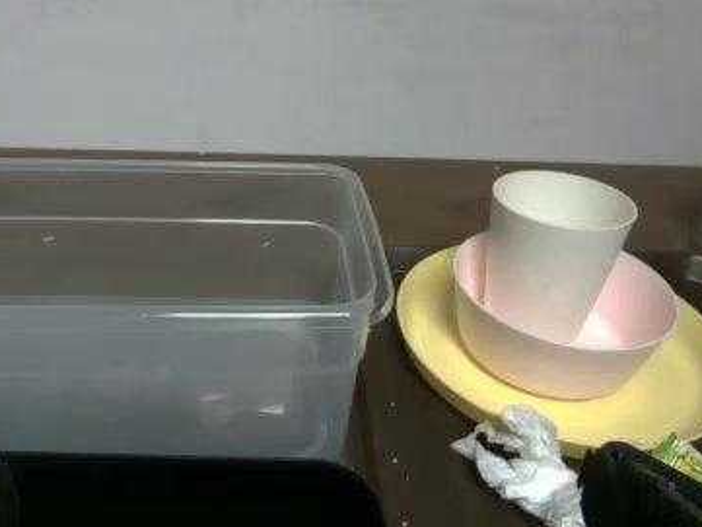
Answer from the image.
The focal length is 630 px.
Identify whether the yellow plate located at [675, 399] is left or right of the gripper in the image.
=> Right.
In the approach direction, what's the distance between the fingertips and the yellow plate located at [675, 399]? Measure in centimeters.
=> 19.1 centimeters.
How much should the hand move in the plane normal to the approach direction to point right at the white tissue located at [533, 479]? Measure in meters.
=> Right by 0.103 meters, down by 0.132 meters.
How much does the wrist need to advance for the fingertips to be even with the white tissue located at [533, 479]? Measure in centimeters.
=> 12.9 centimeters.
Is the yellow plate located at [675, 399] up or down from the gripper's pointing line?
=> Down.
